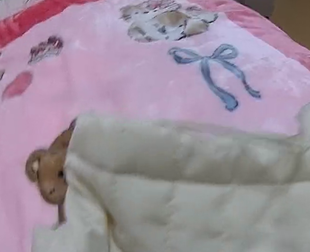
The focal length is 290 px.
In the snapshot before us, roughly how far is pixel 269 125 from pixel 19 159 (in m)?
0.377

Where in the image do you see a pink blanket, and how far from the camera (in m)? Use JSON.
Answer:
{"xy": [21, 118], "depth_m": 0.491}

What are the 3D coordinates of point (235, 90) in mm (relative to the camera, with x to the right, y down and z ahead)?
(123, -59, 448)

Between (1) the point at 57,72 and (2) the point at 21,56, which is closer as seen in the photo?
(1) the point at 57,72

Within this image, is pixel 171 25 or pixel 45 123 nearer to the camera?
pixel 45 123

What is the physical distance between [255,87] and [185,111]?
0.416 feet

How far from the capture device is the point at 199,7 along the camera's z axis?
27.54 inches

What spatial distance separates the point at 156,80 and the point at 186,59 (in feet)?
0.255

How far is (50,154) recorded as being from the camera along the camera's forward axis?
0.411 metres

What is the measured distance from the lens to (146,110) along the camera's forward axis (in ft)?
1.426

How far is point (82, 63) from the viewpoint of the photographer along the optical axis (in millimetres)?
558

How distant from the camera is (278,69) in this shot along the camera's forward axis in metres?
0.486

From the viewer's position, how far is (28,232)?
0.330 metres

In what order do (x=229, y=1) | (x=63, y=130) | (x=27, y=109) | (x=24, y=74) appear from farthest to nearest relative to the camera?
(x=229, y=1), (x=24, y=74), (x=27, y=109), (x=63, y=130)

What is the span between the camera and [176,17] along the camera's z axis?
659 millimetres

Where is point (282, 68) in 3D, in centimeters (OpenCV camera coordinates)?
(22.3, -11.5, 49.0)

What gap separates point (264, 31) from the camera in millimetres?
597

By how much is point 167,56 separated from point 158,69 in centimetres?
4.5
